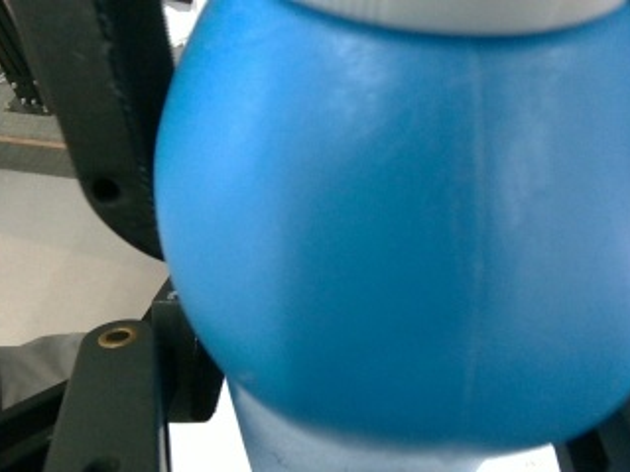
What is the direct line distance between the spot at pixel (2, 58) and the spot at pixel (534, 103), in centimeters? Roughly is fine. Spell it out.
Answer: One hundred seventy-three centimetres
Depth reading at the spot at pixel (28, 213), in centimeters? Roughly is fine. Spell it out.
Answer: One hundred twenty-four centimetres
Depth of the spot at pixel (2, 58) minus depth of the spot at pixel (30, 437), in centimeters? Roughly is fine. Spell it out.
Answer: One hundred twenty-five centimetres
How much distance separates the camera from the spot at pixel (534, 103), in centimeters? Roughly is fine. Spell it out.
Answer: Five centimetres
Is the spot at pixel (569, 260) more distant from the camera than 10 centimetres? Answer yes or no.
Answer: No
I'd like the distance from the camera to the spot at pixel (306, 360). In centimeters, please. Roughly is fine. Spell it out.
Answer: Six centimetres
